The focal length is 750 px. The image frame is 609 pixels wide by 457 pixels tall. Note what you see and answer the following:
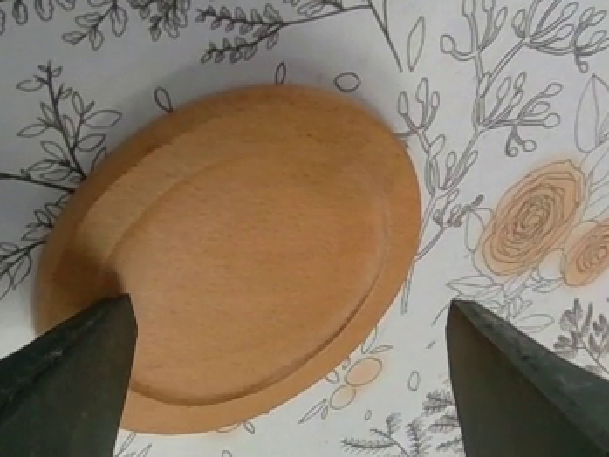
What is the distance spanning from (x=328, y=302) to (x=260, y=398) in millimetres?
30

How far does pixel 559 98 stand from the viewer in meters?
0.19

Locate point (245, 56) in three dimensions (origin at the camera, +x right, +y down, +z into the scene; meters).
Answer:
(-0.011, -0.032, 0.139)

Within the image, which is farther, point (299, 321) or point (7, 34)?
point (299, 321)

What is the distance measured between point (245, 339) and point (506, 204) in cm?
8.4

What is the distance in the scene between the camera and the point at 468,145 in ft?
0.60

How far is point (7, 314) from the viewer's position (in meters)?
0.15

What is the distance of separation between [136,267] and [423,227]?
79 mm

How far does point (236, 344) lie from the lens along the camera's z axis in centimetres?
16.9

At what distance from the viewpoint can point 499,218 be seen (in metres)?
0.21

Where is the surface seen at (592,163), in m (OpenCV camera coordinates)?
(0.082, -0.019, 0.214)

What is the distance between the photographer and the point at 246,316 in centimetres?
16.6

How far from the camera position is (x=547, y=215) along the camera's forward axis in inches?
8.59

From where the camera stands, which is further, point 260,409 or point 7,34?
point 260,409

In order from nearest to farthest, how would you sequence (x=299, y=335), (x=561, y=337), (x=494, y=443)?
(x=494, y=443) → (x=299, y=335) → (x=561, y=337)

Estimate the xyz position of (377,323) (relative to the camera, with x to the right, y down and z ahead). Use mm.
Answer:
(20, 26, 207)

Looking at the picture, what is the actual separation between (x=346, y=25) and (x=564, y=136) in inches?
3.31

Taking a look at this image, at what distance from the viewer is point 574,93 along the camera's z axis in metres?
0.19

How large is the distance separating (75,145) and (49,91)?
0.46 inches

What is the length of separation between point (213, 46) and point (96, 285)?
51mm

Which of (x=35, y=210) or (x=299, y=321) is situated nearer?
(x=35, y=210)

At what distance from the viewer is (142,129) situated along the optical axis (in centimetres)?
13.7

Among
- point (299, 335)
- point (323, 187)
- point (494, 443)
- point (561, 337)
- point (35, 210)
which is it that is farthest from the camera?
point (561, 337)
